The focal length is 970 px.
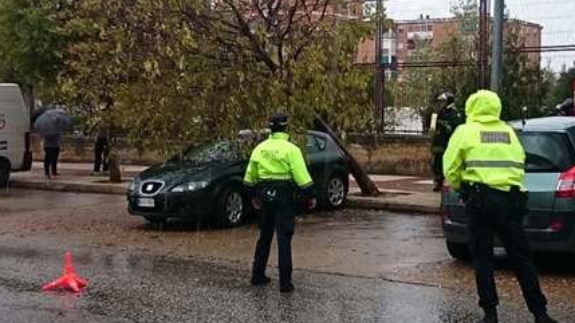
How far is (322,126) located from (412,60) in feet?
15.5

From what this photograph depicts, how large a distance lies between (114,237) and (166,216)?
2.55 feet

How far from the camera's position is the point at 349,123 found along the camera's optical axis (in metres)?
15.5

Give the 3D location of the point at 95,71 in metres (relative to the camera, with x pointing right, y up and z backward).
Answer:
(-2.96, 1.39, -15.09)

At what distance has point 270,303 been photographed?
8.82 metres

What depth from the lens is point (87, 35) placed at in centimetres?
1709

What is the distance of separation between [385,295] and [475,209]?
6.51ft

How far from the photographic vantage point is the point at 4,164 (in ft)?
73.6

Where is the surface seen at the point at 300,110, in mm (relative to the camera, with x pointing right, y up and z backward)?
(202, 759, -14423)

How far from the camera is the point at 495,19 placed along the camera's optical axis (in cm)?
1383

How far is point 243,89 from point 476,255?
7416mm

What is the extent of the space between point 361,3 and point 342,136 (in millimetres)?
2402

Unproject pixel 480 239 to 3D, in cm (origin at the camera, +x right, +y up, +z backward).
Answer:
(149, -60, -747)

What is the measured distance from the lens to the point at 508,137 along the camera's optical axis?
24.5 ft

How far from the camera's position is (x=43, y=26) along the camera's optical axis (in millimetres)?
21147

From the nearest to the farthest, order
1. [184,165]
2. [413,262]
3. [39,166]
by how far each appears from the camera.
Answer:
[413,262], [184,165], [39,166]

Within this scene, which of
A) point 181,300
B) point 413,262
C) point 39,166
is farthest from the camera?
point 39,166

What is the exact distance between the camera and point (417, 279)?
9939 mm

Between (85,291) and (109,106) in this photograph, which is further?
(109,106)

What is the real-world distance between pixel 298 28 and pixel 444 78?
5939 millimetres

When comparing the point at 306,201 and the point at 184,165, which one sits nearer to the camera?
the point at 306,201

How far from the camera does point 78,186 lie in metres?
21.1

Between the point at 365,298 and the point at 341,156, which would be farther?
the point at 341,156
